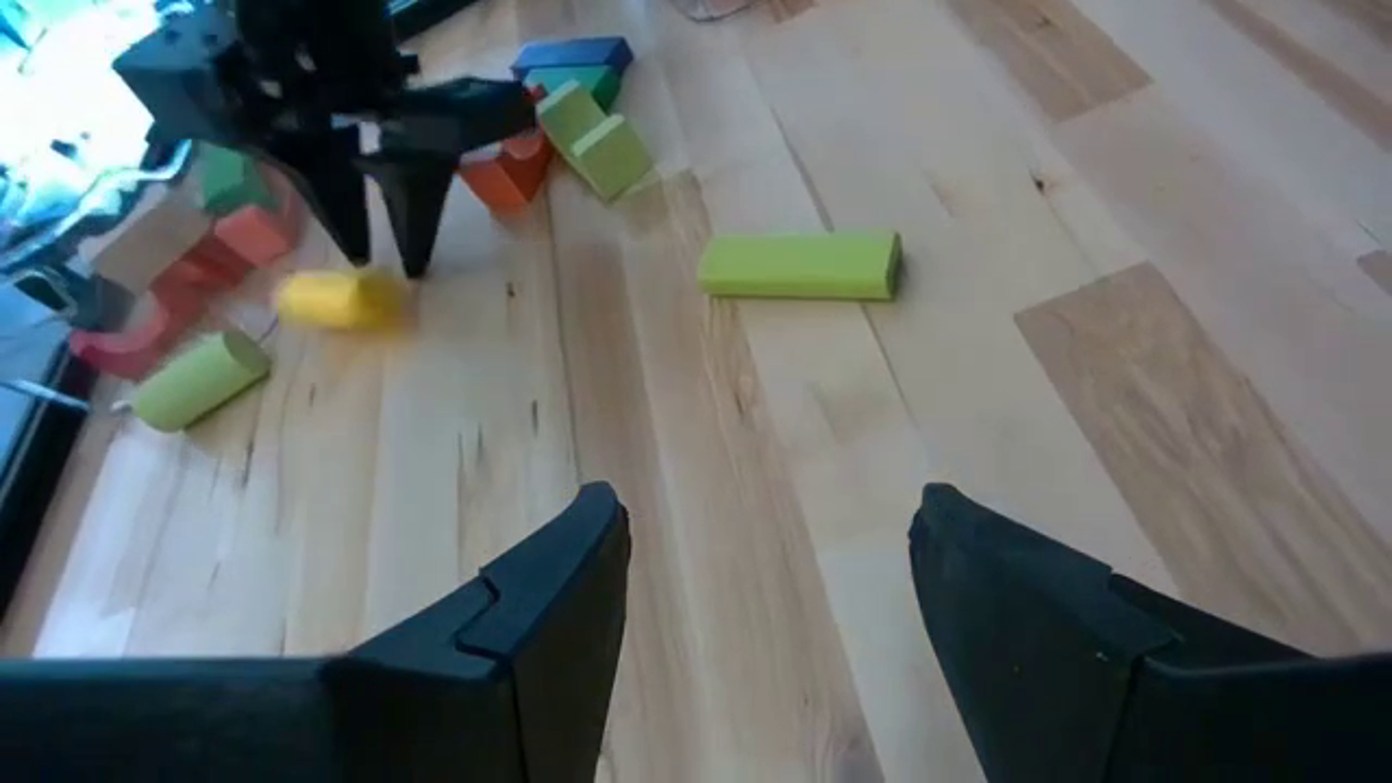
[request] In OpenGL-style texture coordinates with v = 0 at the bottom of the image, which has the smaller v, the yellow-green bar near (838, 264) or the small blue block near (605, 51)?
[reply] the yellow-green bar
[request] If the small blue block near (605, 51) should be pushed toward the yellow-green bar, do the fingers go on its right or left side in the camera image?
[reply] left
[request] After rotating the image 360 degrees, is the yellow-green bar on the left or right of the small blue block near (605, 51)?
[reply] right
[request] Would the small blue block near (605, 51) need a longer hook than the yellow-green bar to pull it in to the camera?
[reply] yes
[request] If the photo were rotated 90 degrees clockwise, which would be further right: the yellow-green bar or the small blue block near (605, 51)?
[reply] the small blue block
